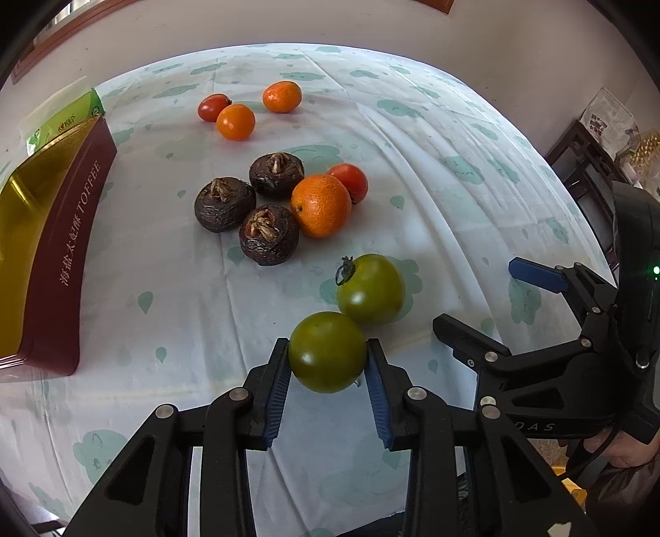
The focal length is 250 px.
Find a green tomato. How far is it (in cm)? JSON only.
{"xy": [326, 350], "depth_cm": 10.1}
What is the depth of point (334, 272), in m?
0.15
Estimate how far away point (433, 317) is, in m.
0.15
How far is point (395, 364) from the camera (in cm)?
13.4
